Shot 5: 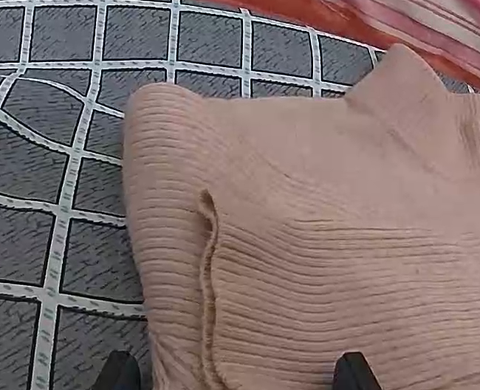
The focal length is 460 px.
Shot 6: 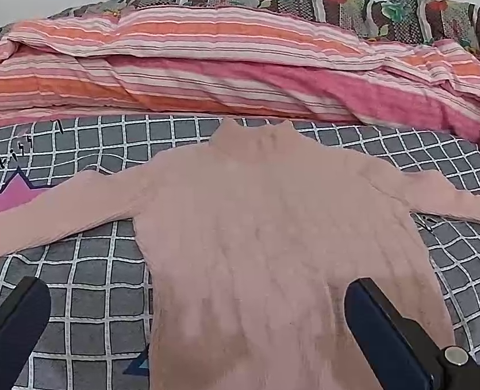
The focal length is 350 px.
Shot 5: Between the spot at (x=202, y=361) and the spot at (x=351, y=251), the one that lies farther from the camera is the spot at (x=351, y=251).
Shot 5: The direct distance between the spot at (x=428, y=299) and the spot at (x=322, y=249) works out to 1.5 inches.
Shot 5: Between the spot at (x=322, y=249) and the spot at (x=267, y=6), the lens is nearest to the spot at (x=322, y=249).
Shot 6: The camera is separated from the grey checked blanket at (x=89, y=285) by 13.3 inches.
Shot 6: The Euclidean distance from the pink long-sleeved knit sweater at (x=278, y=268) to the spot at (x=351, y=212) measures 6.0 inches.
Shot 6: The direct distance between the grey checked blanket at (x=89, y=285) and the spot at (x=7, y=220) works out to 6.3 inches.
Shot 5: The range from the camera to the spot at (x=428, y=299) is 5.0 inches.
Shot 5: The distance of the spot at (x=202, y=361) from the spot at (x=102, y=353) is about 1.3 inches.
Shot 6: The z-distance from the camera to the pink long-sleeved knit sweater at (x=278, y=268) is 14.6 inches.
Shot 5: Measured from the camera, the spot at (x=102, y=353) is 4.5 inches away.
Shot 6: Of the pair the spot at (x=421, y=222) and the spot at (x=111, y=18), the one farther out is the spot at (x=111, y=18).
